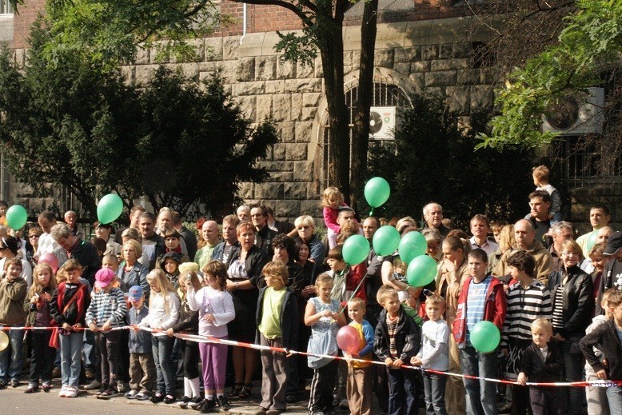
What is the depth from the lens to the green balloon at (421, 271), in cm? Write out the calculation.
Opposite edges: (421, 255), (421, 287)
True size across the line of sight ≈ 30.5 cm
Apparent size = 287 − 255 = 32 px
Focal length ≈ 980 px
Distance = focal length × true size ÷ apparent size = 980 × 30.5 ÷ 32 = 934.1 cm
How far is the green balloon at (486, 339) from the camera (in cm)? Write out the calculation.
Opposite edges: (484, 320), (484, 353)
True size across the line of sight ≈ 28.9 cm
Apparent size = 353 − 320 = 33 px
Distance = focal length × true size ÷ apparent size = 980 × 28.9 ÷ 33 = 858.2 cm
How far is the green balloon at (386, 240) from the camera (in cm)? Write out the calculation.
Opposite edges: (386, 225), (386, 256)
True size across the line of sight ≈ 31.1 cm
Apparent size = 256 − 225 = 31 px
Distance = focal length × true size ÷ apparent size = 980 × 31.1 ÷ 31 = 983.2 cm
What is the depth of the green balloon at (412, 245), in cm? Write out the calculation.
Opposite edges: (398, 254), (425, 238)
True size across the line of sight ≈ 30.5 cm
Apparent size = √((425 − 398)² + (254 − 238)²) = 31 px
Distance = focal length × true size ÷ apparent size = 980 × 30.5 ÷ 31 = 964.2 cm
